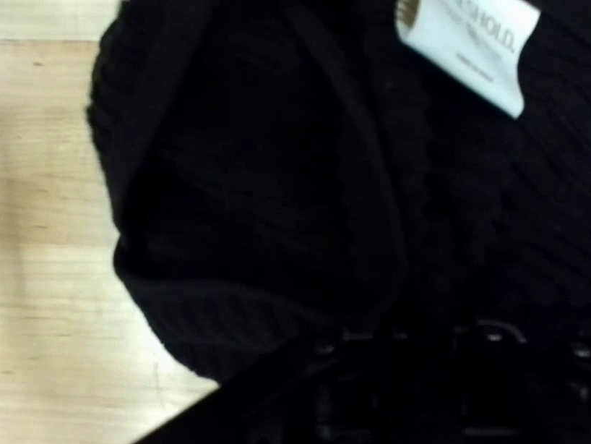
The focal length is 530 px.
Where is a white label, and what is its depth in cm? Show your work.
Location: (468, 33)
Endpoints: (401, 38), (519, 59)
Span in pixels = √((519 − 401)² + (59 − 38)²) = 120 px
Physical span ≈ 3.5 cm
Depth = focal length × physical span ÷ span in pixels = 530 × 3.5 ÷ 120 = 15.5 cm
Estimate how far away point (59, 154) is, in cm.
20.0
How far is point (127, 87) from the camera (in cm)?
15.2
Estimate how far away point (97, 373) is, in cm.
19.9
